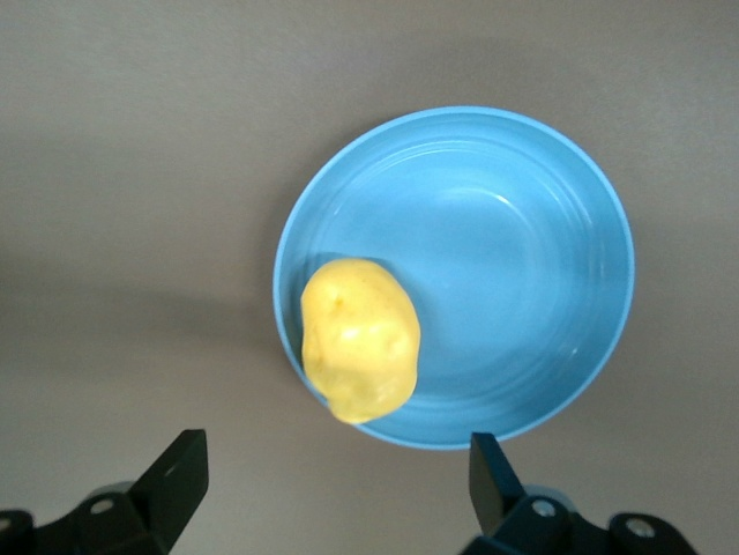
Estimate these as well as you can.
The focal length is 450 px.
Can you tell how far the point at (268, 463) is from the camera?
A: 535 millimetres
B: 306 millimetres
-> B
What is the distance between the camera and the potato at (359, 338)?
A: 106 millimetres
B: 225 millimetres
-> B
Tell me the distance between the point at (448, 332) and the point at (268, 463).
A: 74 millimetres
B: 321 millimetres
C: 669 millimetres
D: 154 millimetres
-> D
What's the depth of the point at (348, 123) in this frame?
A: 242 millimetres
B: 116 millimetres
-> A
Give me the range from the camera to the point at (627, 355).
A: 285 millimetres
B: 470 millimetres
-> A
